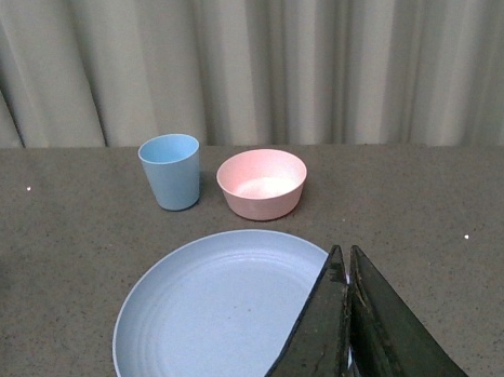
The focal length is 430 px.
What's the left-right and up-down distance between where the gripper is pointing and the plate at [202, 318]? Left by 101 mm and down by 270 mm
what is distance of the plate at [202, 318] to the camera 414 mm
